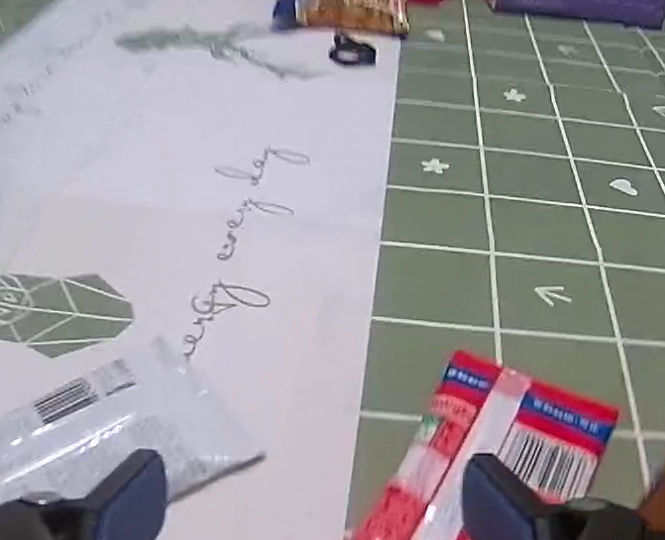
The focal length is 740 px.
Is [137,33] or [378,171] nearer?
[378,171]

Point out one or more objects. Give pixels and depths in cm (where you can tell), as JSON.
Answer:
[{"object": "red snack packet", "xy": [448, 514]}, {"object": "green checked tablecloth", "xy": [577, 177], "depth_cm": 36.8}]

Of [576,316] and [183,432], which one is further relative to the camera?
[576,316]

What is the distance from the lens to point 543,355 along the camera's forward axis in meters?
0.27

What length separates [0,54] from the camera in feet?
1.62

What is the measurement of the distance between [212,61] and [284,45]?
53 mm

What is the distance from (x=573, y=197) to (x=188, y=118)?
0.697ft

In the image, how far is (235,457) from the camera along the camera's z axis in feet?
0.75

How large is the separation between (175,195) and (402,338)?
0.446 ft

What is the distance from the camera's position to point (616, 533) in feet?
0.29

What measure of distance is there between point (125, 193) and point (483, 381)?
0.19 meters

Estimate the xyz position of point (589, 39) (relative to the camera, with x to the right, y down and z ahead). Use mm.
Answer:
(198, -179, 532)

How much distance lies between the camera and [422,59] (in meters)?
0.48

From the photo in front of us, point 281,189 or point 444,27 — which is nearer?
point 281,189

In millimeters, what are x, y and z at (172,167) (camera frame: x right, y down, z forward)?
(-80, -51, 364)

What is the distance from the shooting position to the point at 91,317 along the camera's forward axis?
0.28m

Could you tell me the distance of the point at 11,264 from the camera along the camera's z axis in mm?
303

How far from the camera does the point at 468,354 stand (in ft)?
0.85
